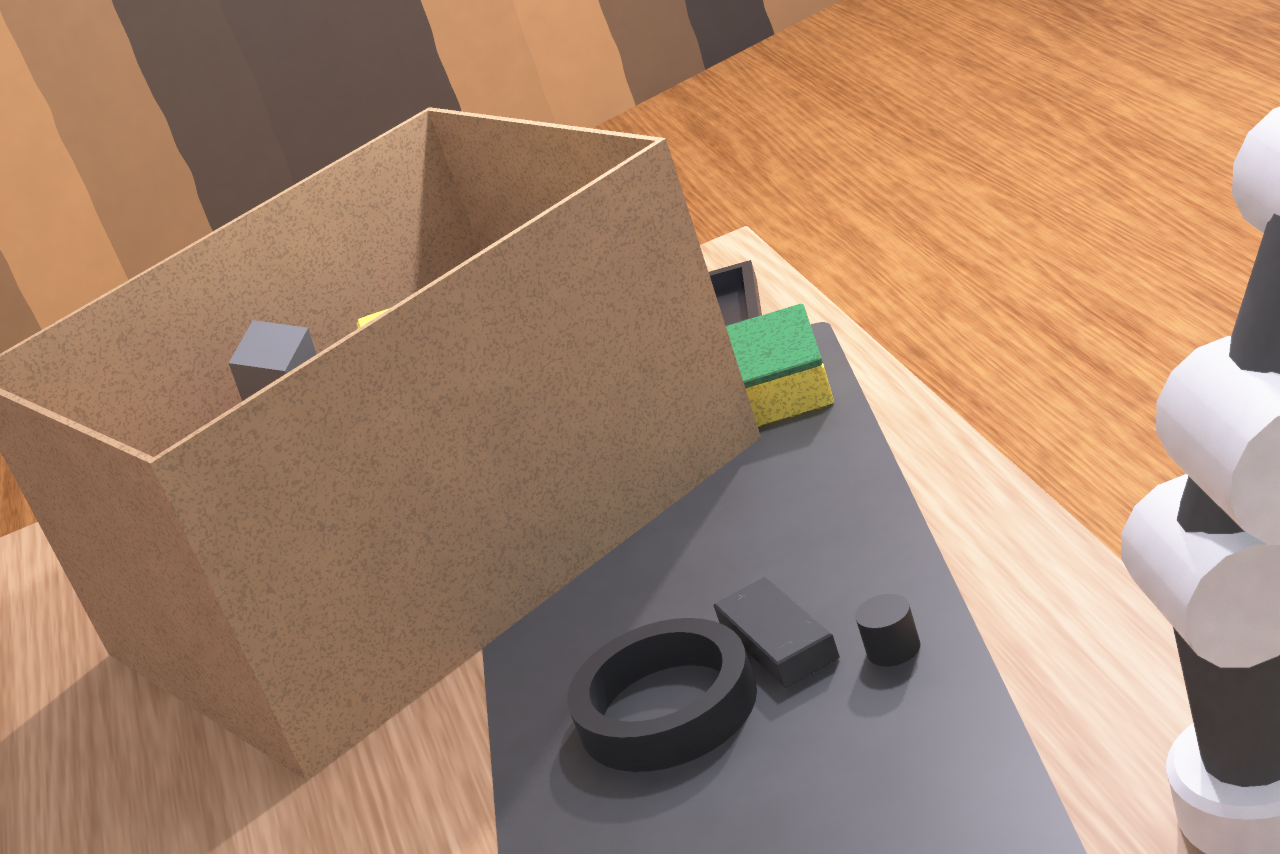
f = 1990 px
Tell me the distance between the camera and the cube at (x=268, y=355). About 1.28 meters.
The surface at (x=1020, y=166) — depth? About 3.30 meters.
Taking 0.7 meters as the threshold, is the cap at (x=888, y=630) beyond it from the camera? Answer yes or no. Yes.
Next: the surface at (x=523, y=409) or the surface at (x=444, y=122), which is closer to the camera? The surface at (x=523, y=409).
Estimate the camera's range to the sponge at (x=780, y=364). About 1.32 meters.
